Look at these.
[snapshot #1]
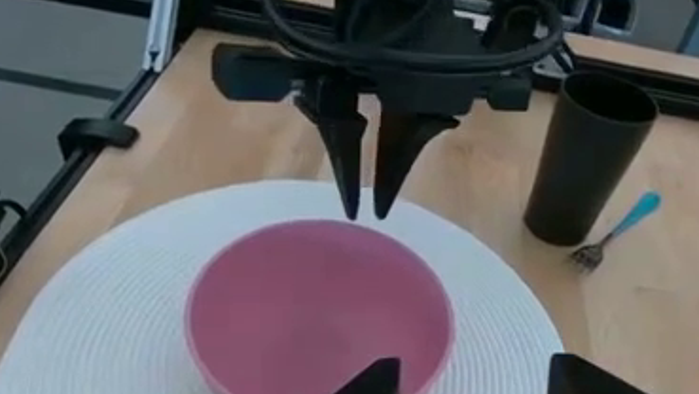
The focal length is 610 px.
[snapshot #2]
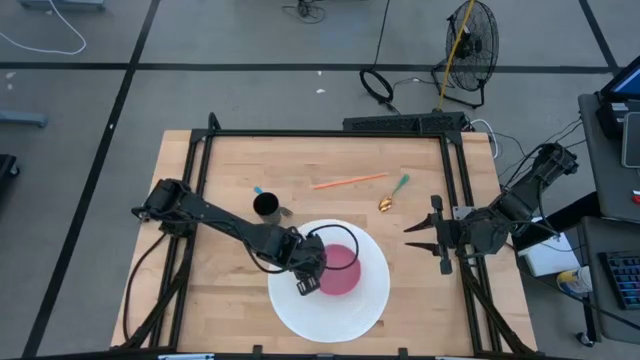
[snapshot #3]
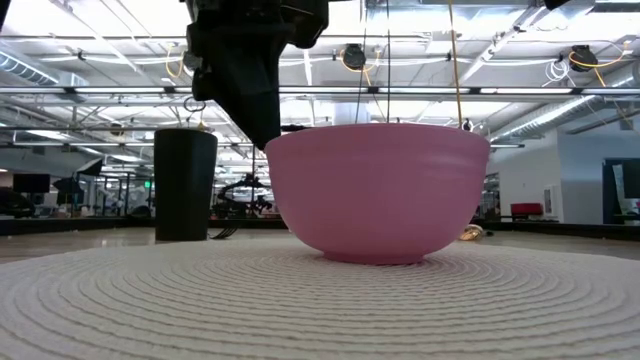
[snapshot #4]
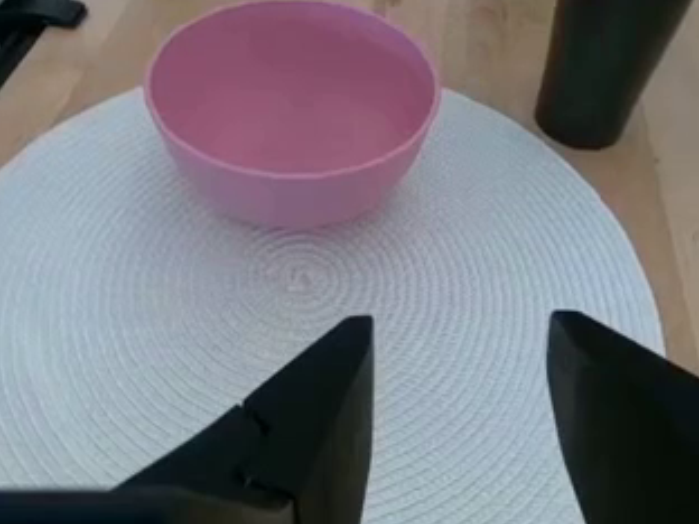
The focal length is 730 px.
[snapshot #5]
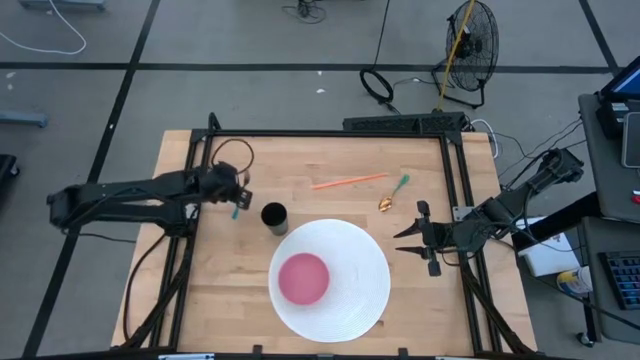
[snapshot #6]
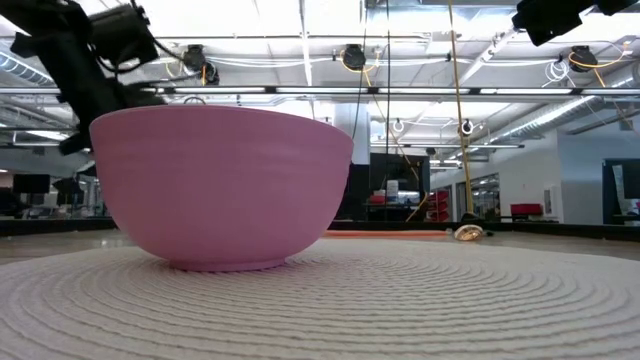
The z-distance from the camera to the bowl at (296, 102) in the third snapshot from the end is 43.4 cm.
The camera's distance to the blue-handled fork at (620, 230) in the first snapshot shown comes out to 55.3 cm.
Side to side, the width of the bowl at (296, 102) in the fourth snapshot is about 14.2 cm.
